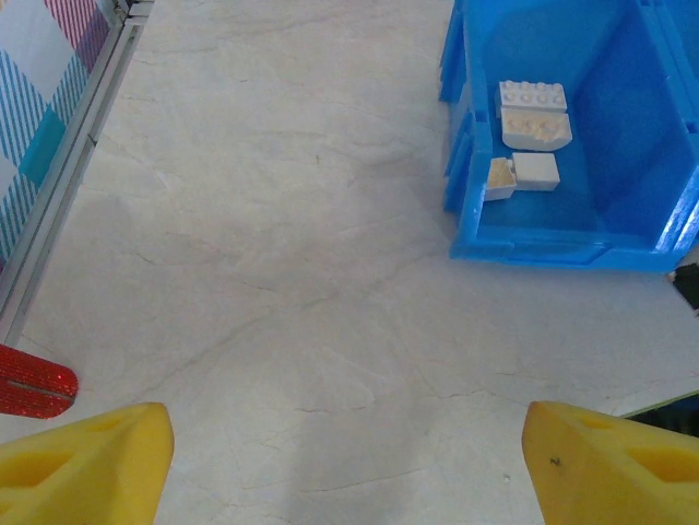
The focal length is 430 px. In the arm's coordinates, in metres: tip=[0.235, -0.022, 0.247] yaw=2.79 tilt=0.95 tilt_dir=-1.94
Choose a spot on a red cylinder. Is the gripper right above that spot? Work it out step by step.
Red cylinder: at (33, 383)
Going straight down, the gripper lands at: (337, 473)
Gap right in the image ≈ -0.196 m
Gap up in the image ≈ 0.052 m
Image right, in the arm's axes = (cos(yaw), sin(yaw)) = (cos(2.79), sin(2.79)) = (-0.939, 0.344)
Image up, in the arm's axes = (-sin(yaw), cos(yaw)) = (-0.344, -0.939)
Move = gap right × image right + gap up × image up = -0.196 × (-0.939, 0.344) + 0.052 × (-0.344, -0.939) = (0.166, -0.116) m
New position = tip + move = (0.235, -0.022) + (0.166, -0.116) = (0.401, -0.138) m
Length of the move = √(0.166² + (-0.116)²) = 0.203 m
Lined up (within 0.02 m)? 0.203 ≥ 0.02, so no
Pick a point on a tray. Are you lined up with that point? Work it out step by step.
Tray: at (546, 249)
Going straight down, the gripper lands at: (337, 473)
Gap right in the image ≈ 0.156 m
Gap up in the image ≈ 0.146 m
Image right, in the arm's axes = (cos(yaw), sin(yaw)) = (cos(2.79), sin(2.79)) = (-0.939, 0.344)
Image up, in the arm's axes = (-sin(yaw), cos(yaw)) = (-0.344, -0.939)
Move = gap right × image right + gap up × image up = 0.156 × (-0.939, 0.344) + 0.146 × (-0.344, -0.939) = (-0.197, -0.083) m
New position = tip + move = (0.235, -0.022) + (-0.197, -0.083) = (0.038, -0.105) m
Length of the move = √((-0.197)² + (-0.083)²) = 0.214 m
Lined up (within 0.02 m)? 0.214 ≥ 0.02, so no
